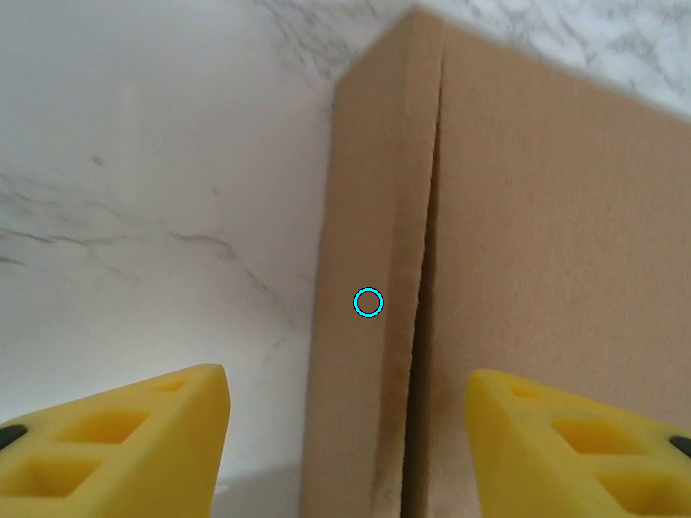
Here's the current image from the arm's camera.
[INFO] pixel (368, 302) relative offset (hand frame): 0.5 cm to the right, 1.0 cm up, 1.9 cm forward
